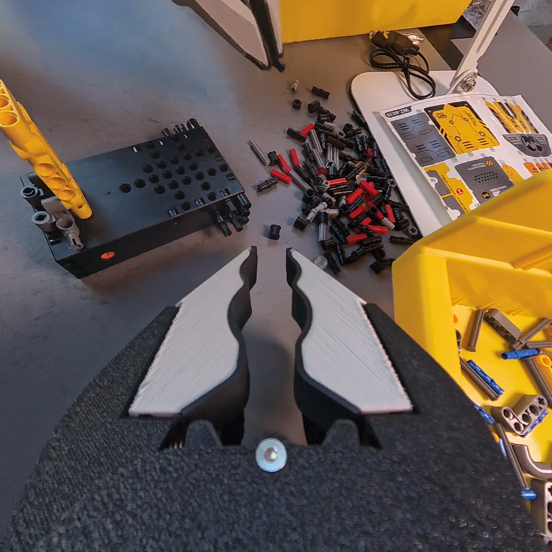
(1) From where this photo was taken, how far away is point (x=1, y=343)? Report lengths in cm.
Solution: 13.6cm
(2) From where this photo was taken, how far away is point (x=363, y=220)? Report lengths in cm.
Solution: 20.0cm
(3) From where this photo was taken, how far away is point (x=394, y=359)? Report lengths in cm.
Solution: 7.6cm
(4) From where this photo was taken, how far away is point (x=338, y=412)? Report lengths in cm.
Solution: 6.6cm
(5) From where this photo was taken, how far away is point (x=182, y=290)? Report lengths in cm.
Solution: 16.2cm
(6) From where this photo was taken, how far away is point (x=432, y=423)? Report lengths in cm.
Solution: 6.1cm
